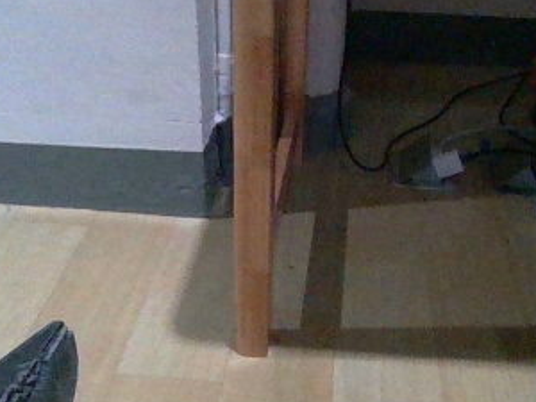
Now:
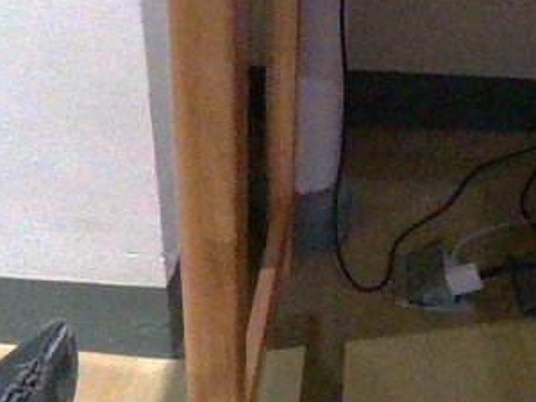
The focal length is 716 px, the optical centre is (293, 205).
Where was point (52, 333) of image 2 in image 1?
on the gripper
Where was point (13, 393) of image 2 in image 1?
on the gripper
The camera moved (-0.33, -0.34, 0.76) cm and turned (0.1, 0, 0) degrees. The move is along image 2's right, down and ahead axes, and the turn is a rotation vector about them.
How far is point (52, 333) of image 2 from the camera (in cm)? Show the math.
Match in image 1: it moves with the camera, so can't triangulate
Estimated depth ≈ 9.5 cm
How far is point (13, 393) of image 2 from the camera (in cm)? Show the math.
Match in image 1: it moves with the camera, so can't triangulate
Estimated depth ≈ 8.3 cm
